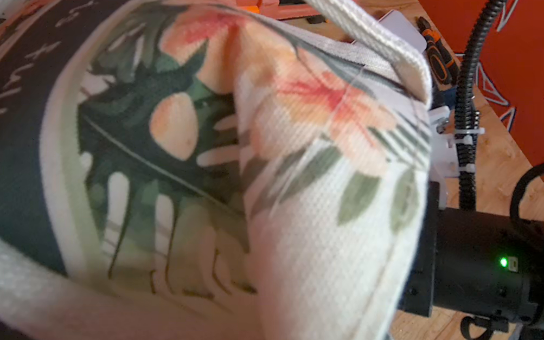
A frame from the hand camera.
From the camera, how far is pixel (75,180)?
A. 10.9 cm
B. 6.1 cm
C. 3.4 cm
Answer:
A
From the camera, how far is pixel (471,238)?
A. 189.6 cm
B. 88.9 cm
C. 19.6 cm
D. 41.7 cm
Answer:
C
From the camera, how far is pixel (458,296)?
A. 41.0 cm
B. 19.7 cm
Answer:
B
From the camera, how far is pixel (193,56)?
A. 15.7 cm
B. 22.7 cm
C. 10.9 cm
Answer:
C
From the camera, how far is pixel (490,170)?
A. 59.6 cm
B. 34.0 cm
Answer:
A
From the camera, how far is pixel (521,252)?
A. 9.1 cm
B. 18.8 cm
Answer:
B
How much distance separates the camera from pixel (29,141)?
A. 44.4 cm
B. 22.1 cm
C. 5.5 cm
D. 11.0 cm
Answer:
D
